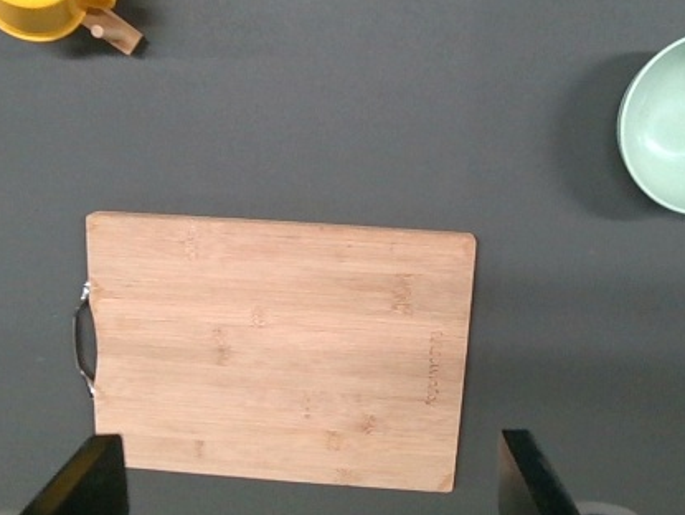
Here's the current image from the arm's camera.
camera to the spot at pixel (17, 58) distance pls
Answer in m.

about 0.533 metres

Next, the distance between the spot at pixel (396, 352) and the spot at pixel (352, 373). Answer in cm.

about 4.4 centimetres

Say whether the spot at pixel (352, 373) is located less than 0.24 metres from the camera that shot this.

nope

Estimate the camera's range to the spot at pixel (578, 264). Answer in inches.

about 21.2 inches

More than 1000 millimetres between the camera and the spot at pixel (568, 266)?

nope

